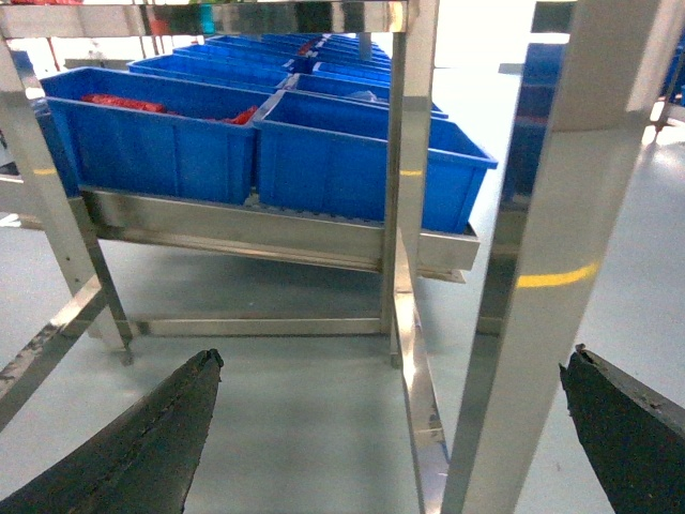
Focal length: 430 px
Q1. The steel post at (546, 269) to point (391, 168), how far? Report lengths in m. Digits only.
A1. 0.584

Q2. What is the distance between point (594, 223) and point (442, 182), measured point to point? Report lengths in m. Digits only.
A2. 0.702

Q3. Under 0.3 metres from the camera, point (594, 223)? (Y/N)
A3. Y

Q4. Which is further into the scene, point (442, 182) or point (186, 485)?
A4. point (442, 182)

